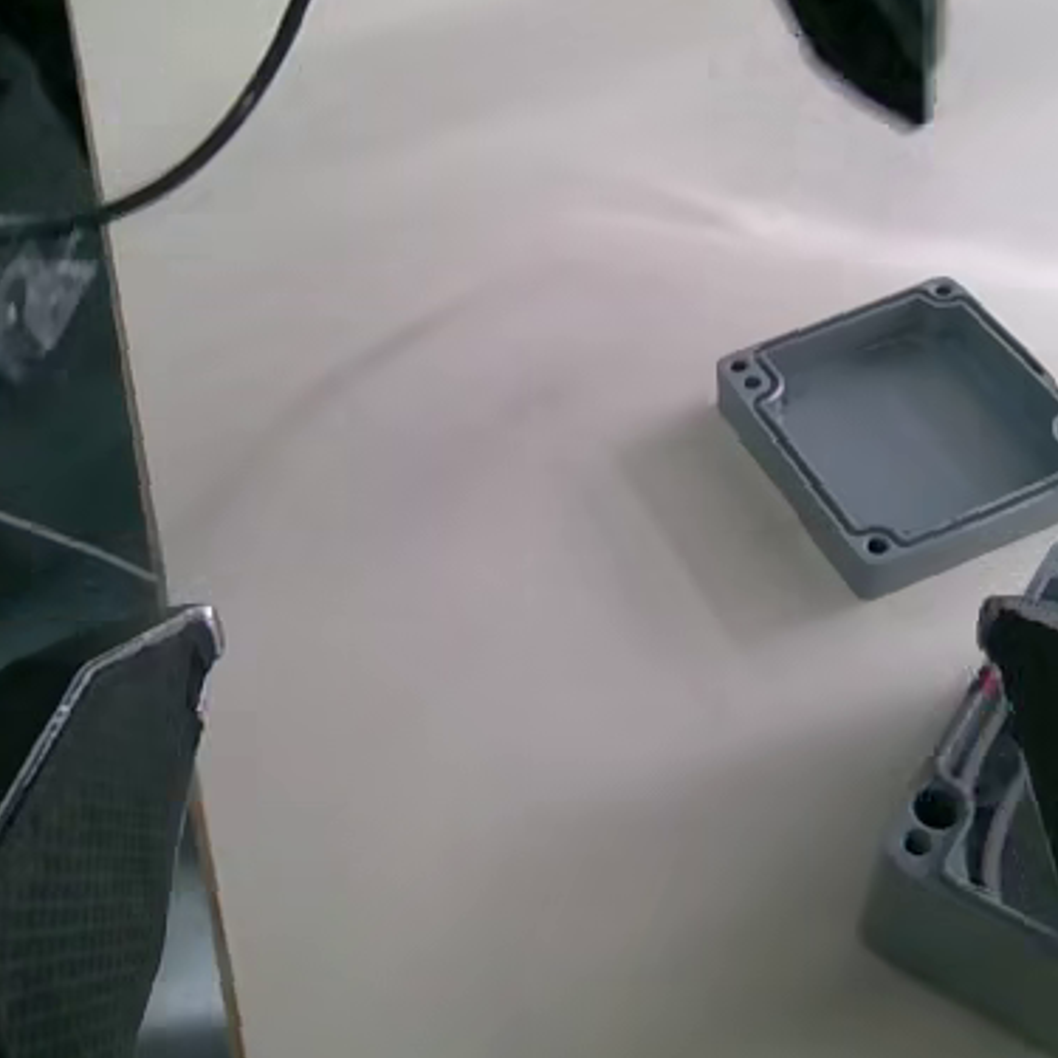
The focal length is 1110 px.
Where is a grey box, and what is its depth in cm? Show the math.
Pixel: (918, 441)
Opposite edges: (780, 487), (1048, 375)
Apparent size = sqrt((1048 - 780)^2 + (487 - 375)^2) = 290 px
Real size: about 7.1 cm
Distance from the camera = focal length * real size / apparent size = 1110 * 7.1 / 290 = 27.2 cm
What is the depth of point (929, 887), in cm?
17.8
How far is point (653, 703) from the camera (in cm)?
24.6
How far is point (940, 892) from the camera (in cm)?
17.8
